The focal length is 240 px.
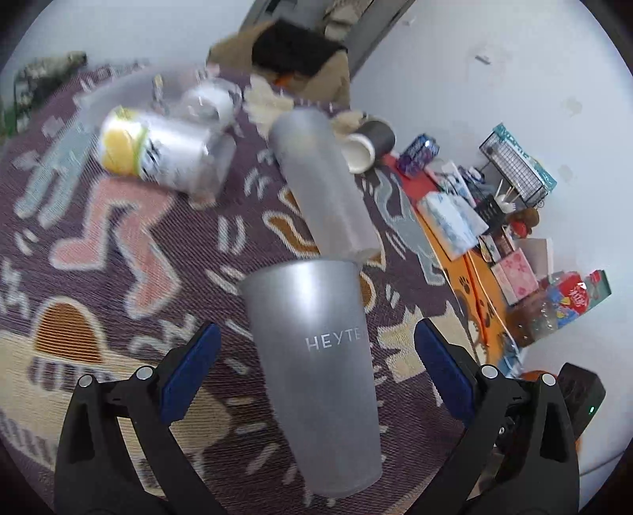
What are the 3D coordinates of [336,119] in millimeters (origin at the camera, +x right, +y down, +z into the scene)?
(42, -274, 441)

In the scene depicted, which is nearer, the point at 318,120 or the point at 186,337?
the point at 186,337

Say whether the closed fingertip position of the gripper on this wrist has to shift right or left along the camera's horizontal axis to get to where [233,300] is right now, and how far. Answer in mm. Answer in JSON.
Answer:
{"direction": "left", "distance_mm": 65}

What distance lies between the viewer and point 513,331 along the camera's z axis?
434 millimetres

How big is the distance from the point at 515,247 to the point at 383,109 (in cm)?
110.5

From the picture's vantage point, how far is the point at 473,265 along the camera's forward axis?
0.50m

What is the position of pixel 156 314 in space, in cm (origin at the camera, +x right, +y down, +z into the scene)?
(-11.4, 4.3, 14.3)

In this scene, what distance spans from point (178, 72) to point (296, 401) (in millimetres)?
374

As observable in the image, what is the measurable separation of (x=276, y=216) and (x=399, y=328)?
0.603ft

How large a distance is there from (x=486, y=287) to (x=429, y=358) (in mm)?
546

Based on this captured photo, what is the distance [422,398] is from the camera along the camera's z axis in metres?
0.22

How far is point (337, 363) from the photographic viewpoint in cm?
12.1

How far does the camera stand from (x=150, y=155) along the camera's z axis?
155 mm

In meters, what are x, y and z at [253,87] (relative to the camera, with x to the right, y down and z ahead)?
(-0.117, -0.308, 0.364)

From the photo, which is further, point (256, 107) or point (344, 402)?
point (256, 107)

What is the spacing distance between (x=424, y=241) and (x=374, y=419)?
1.099ft

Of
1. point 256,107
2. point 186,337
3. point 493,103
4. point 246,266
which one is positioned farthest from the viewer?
point 493,103

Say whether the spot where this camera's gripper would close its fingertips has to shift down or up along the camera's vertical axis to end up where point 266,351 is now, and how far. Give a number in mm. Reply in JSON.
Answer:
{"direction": "down", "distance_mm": 21}

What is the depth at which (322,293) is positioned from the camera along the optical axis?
0.425 feet

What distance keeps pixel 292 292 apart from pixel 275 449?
4.78 inches

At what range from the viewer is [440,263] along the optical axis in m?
0.38

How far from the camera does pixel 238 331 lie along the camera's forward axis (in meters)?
0.17

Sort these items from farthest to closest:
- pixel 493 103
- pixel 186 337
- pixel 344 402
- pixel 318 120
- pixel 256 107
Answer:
pixel 493 103 → pixel 256 107 → pixel 318 120 → pixel 186 337 → pixel 344 402

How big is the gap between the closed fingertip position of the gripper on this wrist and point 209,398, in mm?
96

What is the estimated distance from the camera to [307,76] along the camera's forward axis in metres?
0.72

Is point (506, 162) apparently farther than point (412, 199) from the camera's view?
Yes

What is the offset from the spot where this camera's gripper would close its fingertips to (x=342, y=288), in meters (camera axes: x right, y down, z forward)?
(0.015, -0.015, 0.006)
